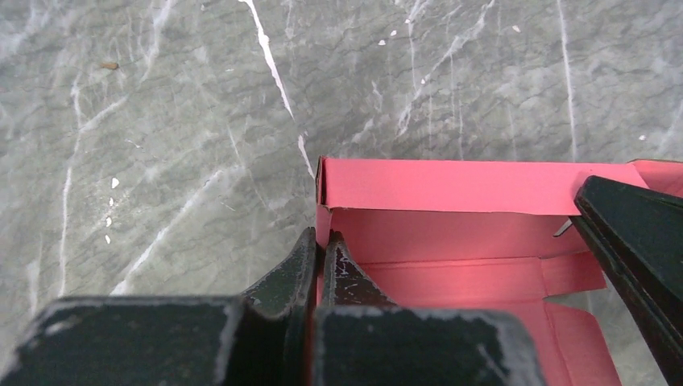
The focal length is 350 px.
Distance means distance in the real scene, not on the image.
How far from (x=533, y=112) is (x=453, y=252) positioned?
108mm

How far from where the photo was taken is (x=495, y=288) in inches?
7.56

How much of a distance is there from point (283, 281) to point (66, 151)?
0.169m

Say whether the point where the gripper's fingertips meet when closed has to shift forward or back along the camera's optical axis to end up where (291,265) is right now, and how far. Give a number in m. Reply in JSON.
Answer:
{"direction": "back", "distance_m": 0.049}

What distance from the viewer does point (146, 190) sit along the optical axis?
0.605 feet

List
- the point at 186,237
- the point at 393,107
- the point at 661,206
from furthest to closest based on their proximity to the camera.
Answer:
the point at 393,107 > the point at 186,237 > the point at 661,206

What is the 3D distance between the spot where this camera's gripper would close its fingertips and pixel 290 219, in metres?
0.046

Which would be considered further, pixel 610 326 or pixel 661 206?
pixel 610 326

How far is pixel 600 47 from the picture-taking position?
0.235 metres

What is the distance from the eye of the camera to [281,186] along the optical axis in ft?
0.631

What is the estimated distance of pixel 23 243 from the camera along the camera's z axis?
0.567 ft

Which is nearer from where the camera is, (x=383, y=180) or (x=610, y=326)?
(x=383, y=180)

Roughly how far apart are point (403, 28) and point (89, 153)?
19.7 cm

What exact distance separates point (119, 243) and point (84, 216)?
2.3cm

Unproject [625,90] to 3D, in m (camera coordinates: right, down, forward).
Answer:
(0.190, -0.070, 0.230)

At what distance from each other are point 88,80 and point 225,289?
14.1 cm

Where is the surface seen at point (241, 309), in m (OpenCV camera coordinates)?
(-0.010, 0.012, 0.036)

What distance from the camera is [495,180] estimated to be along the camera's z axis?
0.130 meters

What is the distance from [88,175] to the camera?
18.3 cm

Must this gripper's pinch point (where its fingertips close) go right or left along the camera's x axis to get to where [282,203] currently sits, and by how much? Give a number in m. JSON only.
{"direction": "left", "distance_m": 0.026}

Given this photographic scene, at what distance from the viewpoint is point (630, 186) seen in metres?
0.121

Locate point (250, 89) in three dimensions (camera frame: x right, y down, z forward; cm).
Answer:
(-5.2, -6.1, 20.2)

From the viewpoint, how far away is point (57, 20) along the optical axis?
19.8cm

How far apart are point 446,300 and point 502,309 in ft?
0.105

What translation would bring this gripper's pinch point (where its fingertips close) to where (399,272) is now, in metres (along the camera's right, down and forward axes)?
(0.038, 0.025, 0.041)

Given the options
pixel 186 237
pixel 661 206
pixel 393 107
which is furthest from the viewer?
pixel 393 107

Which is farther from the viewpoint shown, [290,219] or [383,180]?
[290,219]
